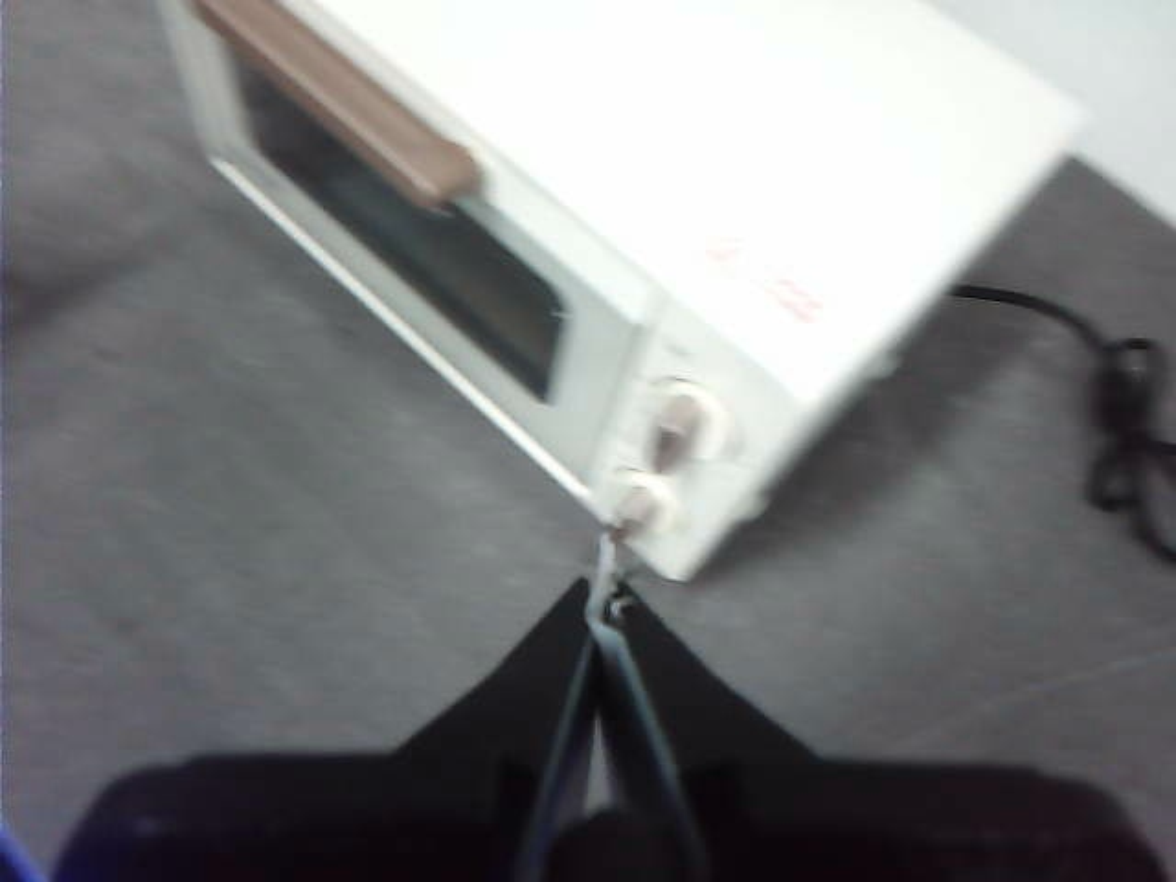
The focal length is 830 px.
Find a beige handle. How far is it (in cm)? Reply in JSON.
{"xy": [427, 166], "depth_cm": 27.6}
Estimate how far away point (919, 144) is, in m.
0.313
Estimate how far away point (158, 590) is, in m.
0.388
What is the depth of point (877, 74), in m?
0.327
